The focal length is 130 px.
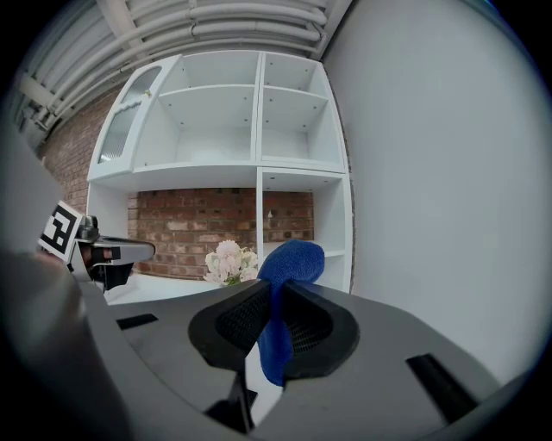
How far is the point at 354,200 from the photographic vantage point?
74.5 cm

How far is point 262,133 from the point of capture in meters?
0.581

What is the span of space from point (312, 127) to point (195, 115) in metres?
0.539

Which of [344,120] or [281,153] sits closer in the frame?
[281,153]

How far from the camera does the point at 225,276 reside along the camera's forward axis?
10.30 inches

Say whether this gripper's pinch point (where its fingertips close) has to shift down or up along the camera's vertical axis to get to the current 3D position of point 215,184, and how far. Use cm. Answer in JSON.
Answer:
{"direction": "up", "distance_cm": 18.3}

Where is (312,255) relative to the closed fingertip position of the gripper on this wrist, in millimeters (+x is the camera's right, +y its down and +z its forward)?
(39, -17, 9)

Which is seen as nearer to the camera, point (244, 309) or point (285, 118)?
point (244, 309)

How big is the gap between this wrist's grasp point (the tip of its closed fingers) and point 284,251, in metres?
0.027

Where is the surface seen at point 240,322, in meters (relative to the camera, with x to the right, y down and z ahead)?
(-0.021, 0.060, 0.060)

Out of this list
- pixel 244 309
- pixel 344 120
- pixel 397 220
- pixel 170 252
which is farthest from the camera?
pixel 344 120

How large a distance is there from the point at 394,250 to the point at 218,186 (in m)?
0.833

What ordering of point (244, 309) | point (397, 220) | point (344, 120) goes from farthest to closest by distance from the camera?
point (344, 120) → point (397, 220) → point (244, 309)

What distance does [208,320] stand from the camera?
1.67 inches

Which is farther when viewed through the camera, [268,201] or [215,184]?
[268,201]

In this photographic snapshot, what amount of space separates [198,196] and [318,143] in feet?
2.005

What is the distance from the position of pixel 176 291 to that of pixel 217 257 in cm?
45.4

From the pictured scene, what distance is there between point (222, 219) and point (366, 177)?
31.62 inches

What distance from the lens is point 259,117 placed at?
0.343 metres

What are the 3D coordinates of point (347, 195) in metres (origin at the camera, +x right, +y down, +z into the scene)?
(0.220, -0.065, 0.382)

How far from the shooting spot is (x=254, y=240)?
632 millimetres

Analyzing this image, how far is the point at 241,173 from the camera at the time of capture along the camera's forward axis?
0.389 meters

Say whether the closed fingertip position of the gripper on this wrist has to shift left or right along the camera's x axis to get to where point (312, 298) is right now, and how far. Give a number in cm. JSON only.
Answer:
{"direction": "right", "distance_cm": 2.8}

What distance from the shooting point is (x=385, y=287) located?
0.486m

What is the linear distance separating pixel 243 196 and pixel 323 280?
52.7 cm

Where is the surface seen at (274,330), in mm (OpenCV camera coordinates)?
(-2, 100, 93)

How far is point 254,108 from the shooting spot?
1.123 feet
